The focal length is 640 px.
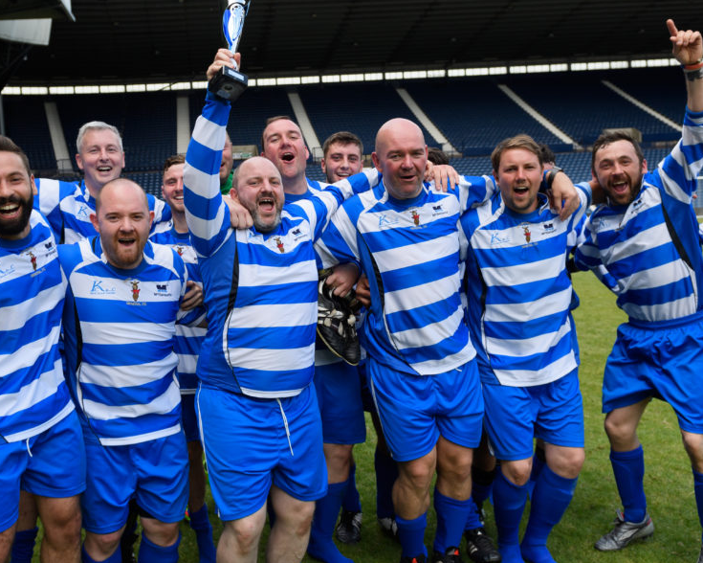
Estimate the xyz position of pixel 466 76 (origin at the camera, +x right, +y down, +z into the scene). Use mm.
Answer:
(6138, -11063, 34988)

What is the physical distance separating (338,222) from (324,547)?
1.83 m

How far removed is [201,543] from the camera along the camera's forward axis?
374 cm

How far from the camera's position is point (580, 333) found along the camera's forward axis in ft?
29.0

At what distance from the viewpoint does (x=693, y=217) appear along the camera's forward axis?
3557 millimetres

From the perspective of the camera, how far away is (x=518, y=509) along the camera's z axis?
11.6 feet

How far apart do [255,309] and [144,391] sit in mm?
620

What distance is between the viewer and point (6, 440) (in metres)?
2.57

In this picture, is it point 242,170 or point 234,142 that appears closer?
point 242,170

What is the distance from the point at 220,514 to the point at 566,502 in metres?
1.86

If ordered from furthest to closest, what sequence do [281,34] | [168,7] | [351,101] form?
[351,101]
[281,34]
[168,7]

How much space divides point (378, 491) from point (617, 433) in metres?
1.43

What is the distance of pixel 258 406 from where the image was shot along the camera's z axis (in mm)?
2943

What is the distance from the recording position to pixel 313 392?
10.5ft

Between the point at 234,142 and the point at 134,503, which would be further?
the point at 234,142

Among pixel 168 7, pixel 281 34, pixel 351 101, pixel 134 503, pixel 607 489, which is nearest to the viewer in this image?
pixel 134 503

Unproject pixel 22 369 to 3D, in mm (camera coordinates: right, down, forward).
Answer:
(-1377, 367, 2611)

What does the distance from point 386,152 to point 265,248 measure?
0.81 meters

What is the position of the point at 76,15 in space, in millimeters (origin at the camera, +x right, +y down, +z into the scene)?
(-9422, -9083, 21218)

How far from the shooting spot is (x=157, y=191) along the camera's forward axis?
25.3 m

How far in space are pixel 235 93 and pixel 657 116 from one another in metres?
34.1

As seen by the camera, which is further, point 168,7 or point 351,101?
point 351,101

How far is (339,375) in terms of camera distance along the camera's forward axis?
3.62 metres
